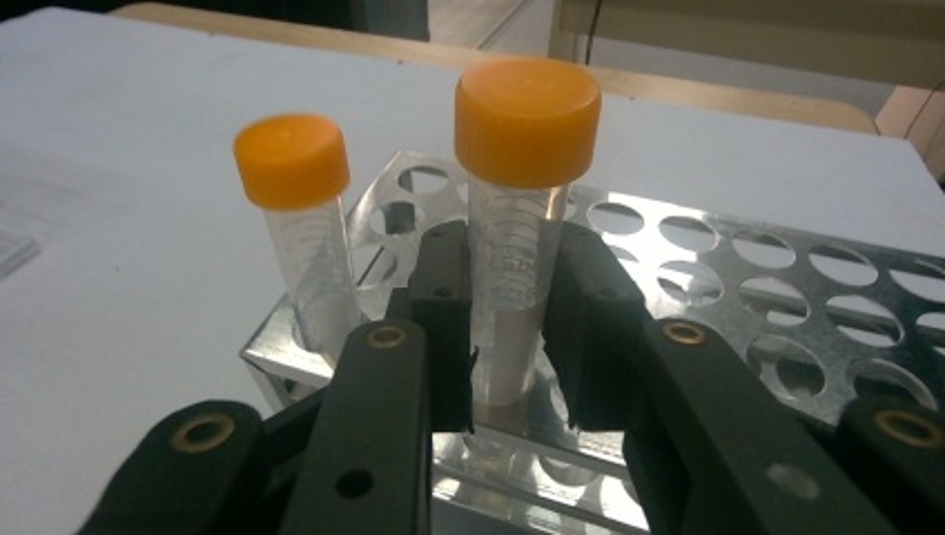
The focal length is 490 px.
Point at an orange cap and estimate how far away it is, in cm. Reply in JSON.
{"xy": [290, 146], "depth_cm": 9.1}
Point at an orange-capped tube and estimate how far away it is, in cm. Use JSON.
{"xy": [527, 96], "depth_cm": 5.8}
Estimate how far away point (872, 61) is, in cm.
121.4
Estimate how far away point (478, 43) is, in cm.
228.1
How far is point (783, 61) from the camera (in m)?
1.29
